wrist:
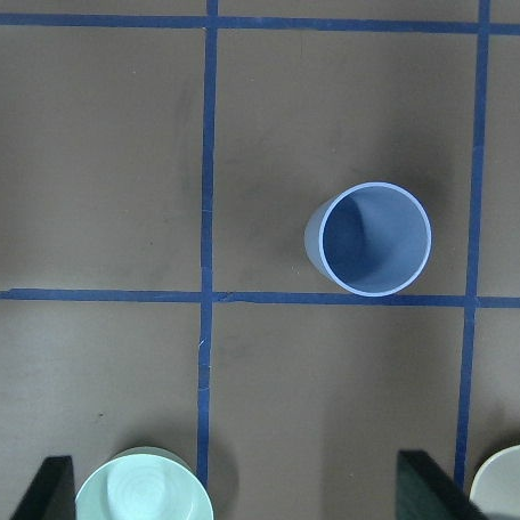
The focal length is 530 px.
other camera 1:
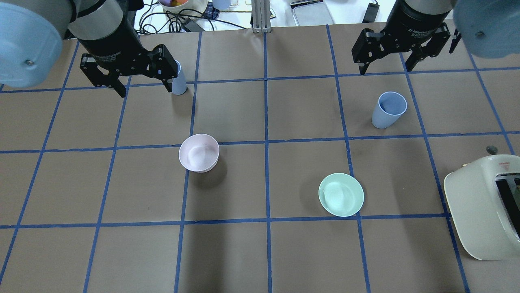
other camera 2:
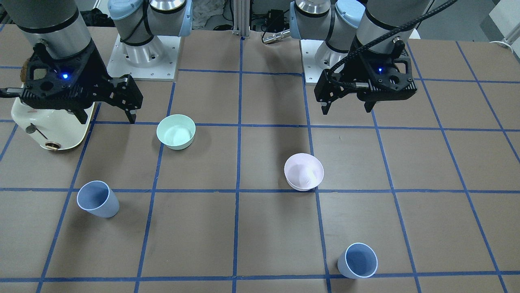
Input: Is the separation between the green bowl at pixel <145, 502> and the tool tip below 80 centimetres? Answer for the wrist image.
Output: Yes.
